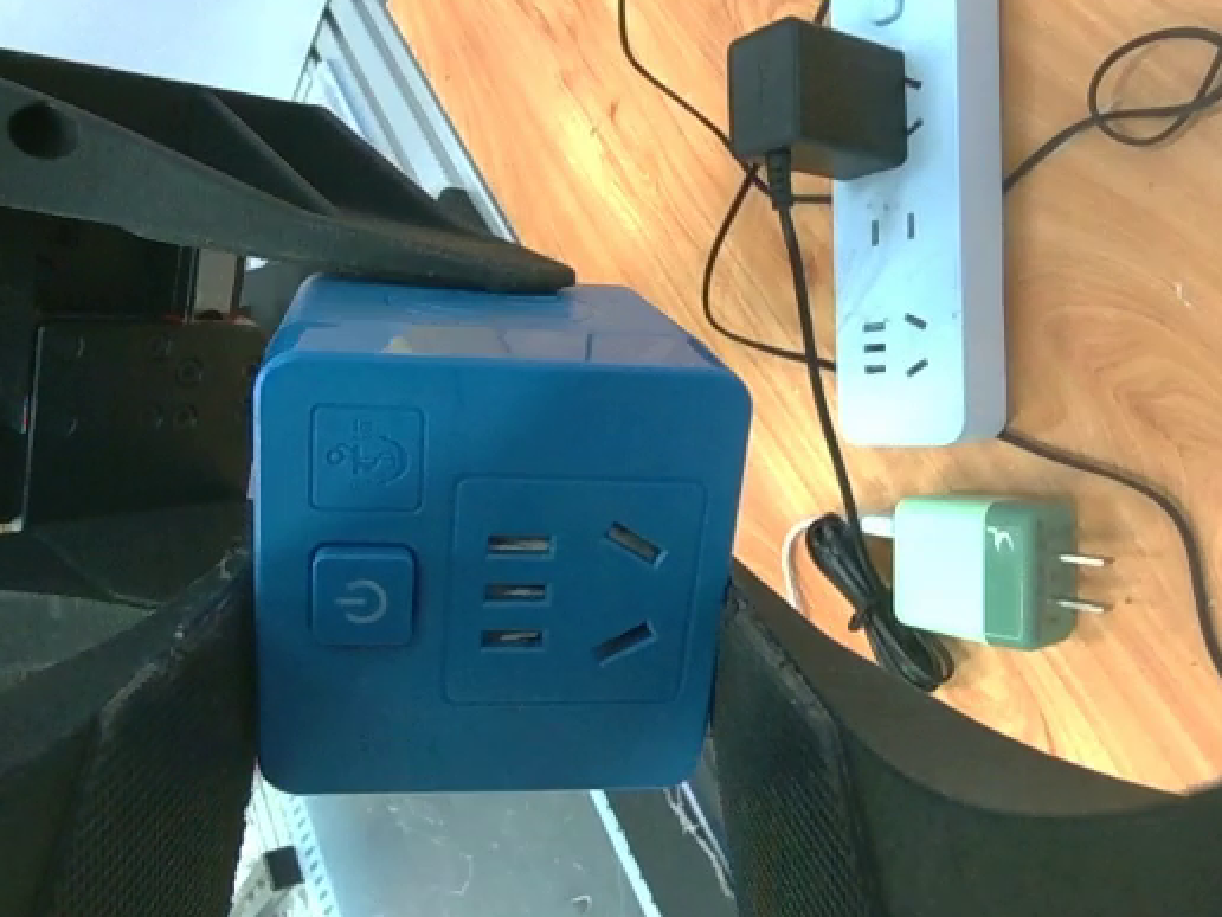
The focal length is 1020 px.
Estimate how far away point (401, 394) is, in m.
0.116
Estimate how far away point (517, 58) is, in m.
0.504
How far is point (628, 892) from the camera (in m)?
0.460
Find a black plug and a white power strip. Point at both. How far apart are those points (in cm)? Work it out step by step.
Black plug: at (813, 81), depth ~ 27.6 cm
White power strip: at (917, 231), depth ~ 29.7 cm
Offset across the image ~ 5.1 cm
Depth offset = 29.7 - 27.6 = 2.1 cm
Total distance = sqrt(offset across the image**2 + depth offset**2) = sqrt(5.1**2 + 2.1**2) = 5.5 cm
